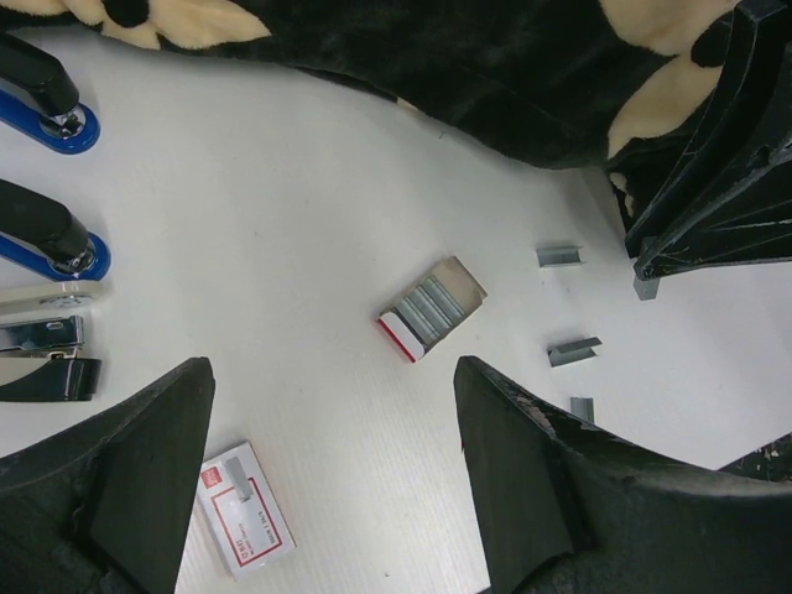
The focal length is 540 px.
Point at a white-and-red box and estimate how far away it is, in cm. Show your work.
Location: (245, 520)
Endpoints: (210, 524), (273, 496)
Size in the image = sqrt((273 - 210)**2 + (524 - 496)**2) = 69 px
Physical size ~ 3.9 cm
Distance from the camera = focal length * physical size / size in the image = 540 * 3.9 / 69 = 30.5 cm
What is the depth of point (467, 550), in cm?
34.0
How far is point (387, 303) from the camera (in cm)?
37.2
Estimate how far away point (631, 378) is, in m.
0.396
